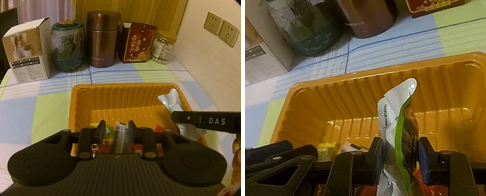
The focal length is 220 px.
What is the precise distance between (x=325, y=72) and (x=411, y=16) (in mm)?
194

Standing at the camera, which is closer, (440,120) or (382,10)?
(440,120)

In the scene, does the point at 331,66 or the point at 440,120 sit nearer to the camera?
the point at 440,120

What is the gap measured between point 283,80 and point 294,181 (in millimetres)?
427

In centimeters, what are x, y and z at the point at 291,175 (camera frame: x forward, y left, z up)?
(8.6, 3.1, -3.1)

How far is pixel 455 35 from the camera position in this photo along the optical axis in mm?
339

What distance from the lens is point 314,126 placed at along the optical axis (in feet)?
1.097

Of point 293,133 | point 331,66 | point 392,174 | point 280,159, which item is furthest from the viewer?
point 331,66

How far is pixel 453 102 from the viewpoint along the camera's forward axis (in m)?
0.261

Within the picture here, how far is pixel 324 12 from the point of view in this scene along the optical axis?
0.411 metres

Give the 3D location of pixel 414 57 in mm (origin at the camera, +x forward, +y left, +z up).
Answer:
(350, -76, 63)

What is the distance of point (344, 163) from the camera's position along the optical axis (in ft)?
0.287

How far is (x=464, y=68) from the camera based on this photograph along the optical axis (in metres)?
0.227

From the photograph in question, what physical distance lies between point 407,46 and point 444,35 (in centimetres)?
6.5

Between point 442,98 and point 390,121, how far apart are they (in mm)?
151

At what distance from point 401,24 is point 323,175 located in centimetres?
37.5

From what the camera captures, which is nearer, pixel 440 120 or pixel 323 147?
pixel 440 120

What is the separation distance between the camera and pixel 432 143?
0.256 metres

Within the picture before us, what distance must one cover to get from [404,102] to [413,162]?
0.118 feet

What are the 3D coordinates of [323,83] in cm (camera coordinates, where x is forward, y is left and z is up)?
(30.2, 5.7, 1.9)

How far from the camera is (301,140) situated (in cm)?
31.2

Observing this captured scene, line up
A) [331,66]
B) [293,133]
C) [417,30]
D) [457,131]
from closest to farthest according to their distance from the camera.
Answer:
[457,131]
[293,133]
[417,30]
[331,66]

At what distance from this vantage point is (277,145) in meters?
0.213
